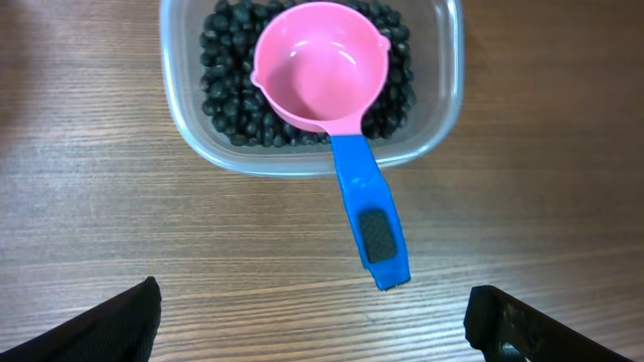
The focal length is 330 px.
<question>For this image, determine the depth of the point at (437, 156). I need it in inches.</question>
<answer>10.5 in</answer>
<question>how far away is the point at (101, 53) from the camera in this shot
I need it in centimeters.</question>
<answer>21.8 cm</answer>
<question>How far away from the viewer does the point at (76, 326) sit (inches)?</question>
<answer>2.6 in</answer>
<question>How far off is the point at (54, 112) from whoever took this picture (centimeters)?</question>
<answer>21.8 cm</answer>
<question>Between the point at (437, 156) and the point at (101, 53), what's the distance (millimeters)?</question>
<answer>258 mm</answer>
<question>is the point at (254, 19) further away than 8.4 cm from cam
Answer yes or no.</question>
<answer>Yes</answer>
